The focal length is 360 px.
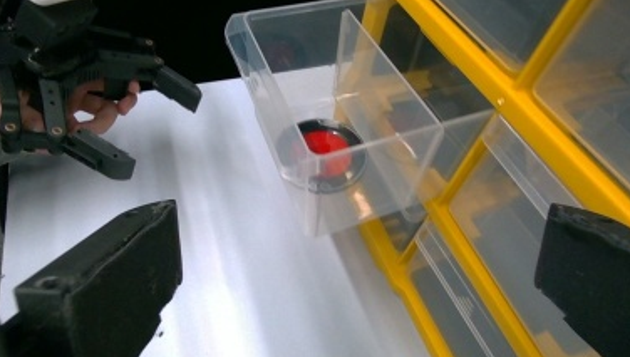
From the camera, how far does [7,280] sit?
0.30 meters

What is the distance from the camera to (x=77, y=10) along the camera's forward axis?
0.25 metres

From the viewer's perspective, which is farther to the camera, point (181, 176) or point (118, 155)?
point (181, 176)

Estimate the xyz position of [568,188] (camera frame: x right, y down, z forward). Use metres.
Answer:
(0.107, 0.004, 0.150)

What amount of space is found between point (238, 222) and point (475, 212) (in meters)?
0.22

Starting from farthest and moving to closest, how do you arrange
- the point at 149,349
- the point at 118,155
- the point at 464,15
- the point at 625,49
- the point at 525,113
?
the point at 149,349 → the point at 118,155 → the point at 464,15 → the point at 525,113 → the point at 625,49

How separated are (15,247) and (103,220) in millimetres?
70

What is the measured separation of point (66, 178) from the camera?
364 mm

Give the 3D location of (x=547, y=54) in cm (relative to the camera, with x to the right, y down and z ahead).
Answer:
(9.8, -5.2, 15.2)

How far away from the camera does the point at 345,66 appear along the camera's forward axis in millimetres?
257

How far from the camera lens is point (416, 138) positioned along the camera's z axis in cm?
17.2

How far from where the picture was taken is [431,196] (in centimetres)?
23.5

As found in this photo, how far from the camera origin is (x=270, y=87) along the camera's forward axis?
0.599 ft

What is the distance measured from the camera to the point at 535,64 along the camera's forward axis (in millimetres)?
156

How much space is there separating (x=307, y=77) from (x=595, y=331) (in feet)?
0.76

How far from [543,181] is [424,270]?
14.3 centimetres

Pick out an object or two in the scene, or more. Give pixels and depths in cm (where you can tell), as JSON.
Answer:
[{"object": "drawer", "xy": [335, 116], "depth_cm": 29.1}, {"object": "disc", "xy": [327, 146]}]

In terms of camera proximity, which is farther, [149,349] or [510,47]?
[149,349]
